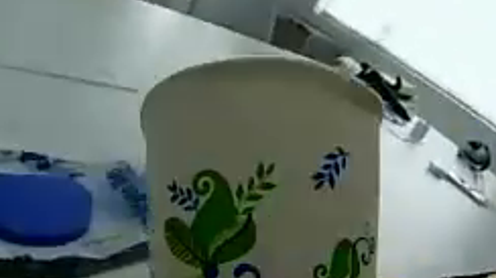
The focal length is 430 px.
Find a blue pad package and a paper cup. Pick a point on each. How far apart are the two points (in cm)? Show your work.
Blue pad package: pixel (23, 210), depth ≈ 27.4 cm
Paper cup: pixel (263, 145), depth ≈ 9.0 cm
Offset in the image plane ≈ 18.8 cm
Depth offset = 27.4 - 9.0 = 18.4 cm
Total distance = √(offset in the image plane² + depth offset²) = √(18.8² + 18.4²) = 26.3 cm
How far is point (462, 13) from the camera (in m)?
2.384
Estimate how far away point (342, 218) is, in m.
0.092
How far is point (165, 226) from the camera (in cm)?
9.4
